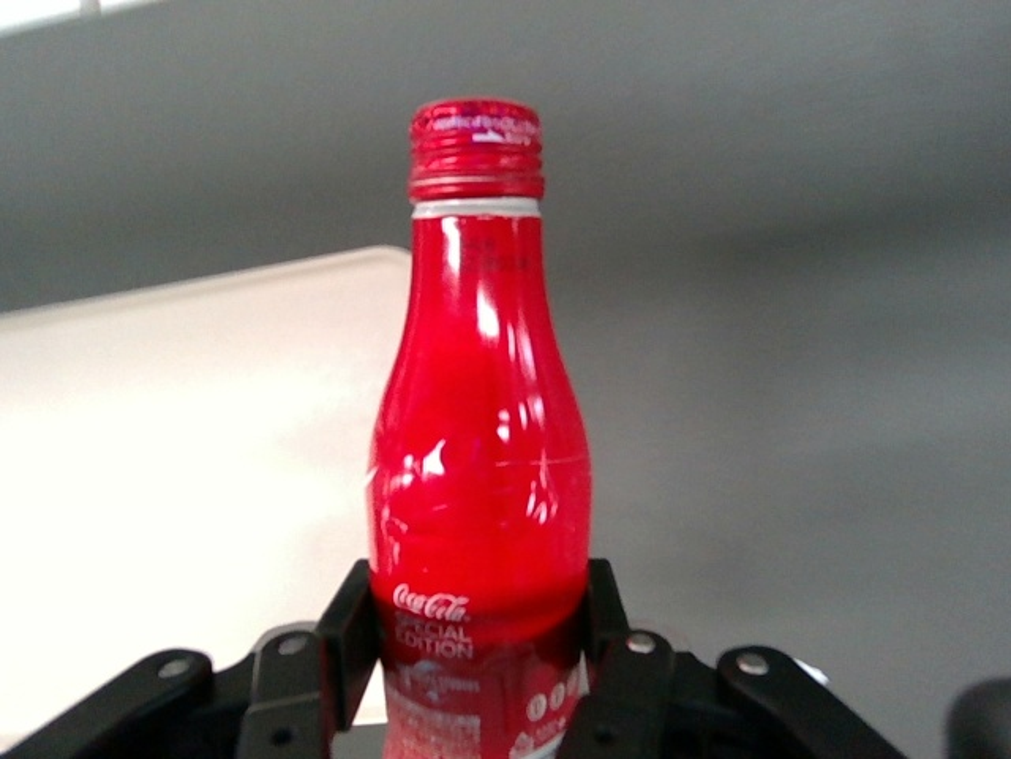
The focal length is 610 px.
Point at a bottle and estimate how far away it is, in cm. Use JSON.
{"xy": [479, 462], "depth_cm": 12.5}
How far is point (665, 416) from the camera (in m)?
0.326
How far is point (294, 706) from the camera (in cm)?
8.5
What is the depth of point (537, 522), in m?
0.128
